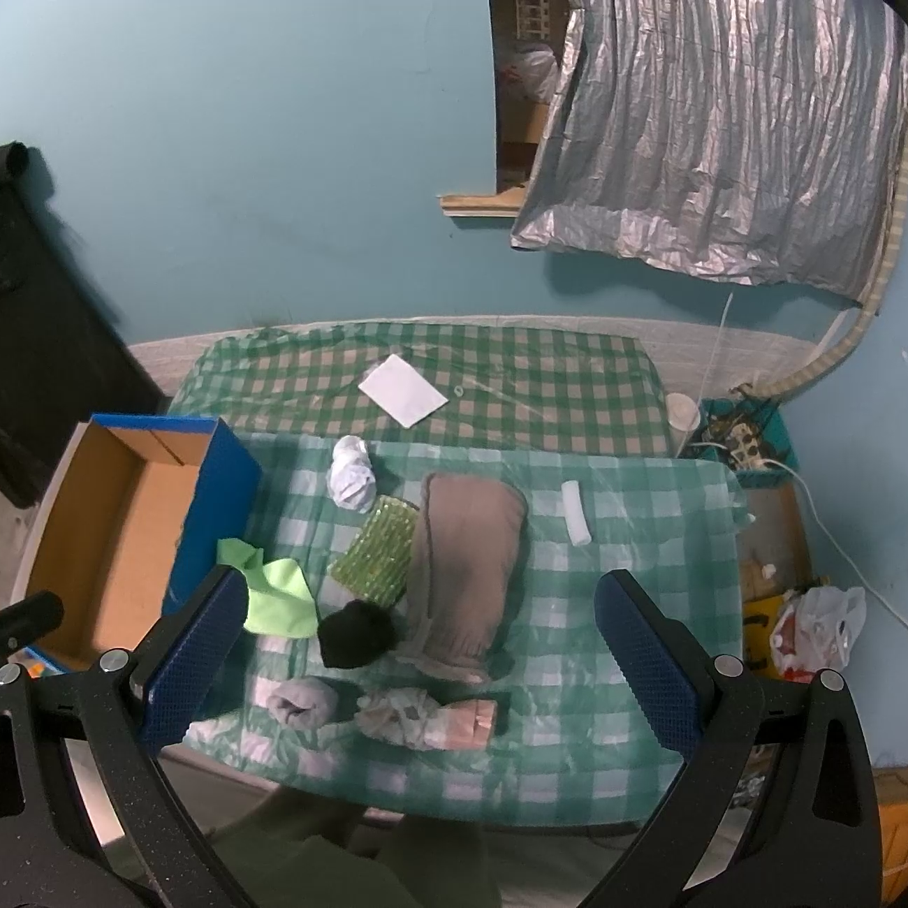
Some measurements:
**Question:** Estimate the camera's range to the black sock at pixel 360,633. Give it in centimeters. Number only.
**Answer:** 35.7

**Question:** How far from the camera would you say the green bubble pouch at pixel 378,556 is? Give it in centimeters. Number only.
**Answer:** 41.7

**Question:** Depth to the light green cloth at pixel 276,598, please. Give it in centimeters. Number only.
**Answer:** 39.2

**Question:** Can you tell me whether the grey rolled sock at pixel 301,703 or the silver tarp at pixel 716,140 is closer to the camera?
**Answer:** grey rolled sock

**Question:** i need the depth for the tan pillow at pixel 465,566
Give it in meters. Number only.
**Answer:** 0.376

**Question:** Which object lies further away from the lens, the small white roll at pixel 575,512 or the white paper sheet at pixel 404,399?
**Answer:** white paper sheet

